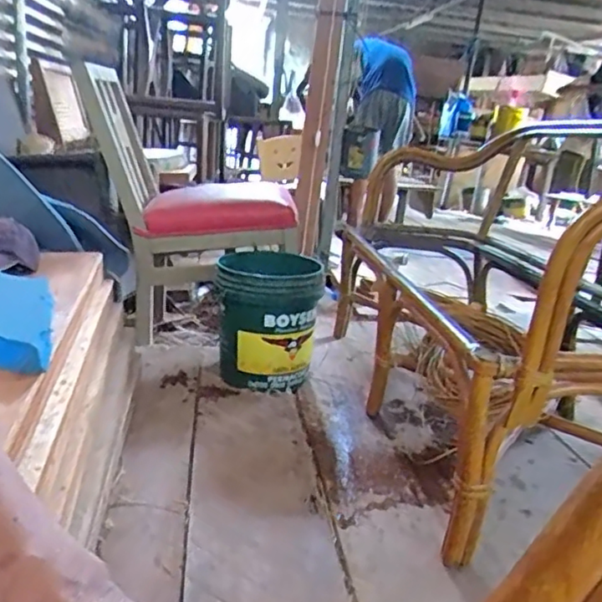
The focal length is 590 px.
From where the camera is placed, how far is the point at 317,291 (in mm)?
1577

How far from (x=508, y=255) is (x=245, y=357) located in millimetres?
892

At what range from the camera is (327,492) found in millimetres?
1205

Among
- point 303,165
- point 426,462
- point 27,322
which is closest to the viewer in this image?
point 27,322

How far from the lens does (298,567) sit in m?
1.001

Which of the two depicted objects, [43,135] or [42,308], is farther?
[43,135]

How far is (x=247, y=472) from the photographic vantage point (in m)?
1.285

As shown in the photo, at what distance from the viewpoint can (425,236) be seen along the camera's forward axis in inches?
82.40

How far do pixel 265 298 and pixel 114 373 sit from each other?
408mm

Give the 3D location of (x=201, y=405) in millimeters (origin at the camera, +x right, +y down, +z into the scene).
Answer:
(-251, 264, 1506)

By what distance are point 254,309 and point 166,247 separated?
476 mm

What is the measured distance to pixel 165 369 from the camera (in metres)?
1.771

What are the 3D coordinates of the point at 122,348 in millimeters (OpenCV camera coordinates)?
(-461, 122, 1534)

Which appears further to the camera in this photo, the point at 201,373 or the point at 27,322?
the point at 201,373

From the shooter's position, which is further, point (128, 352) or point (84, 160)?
point (84, 160)

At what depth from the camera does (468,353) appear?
0.960 m

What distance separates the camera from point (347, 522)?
1124mm

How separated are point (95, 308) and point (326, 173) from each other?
1.796m

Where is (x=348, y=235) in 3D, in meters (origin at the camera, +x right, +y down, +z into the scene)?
(0.151, -0.210, 1.904)

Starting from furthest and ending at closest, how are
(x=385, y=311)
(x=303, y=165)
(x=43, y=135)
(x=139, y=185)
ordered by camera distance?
(x=303, y=165) > (x=43, y=135) > (x=139, y=185) > (x=385, y=311)

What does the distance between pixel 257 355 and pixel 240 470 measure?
356 mm

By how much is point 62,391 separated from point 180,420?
507 mm

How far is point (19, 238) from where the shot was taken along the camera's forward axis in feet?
4.177
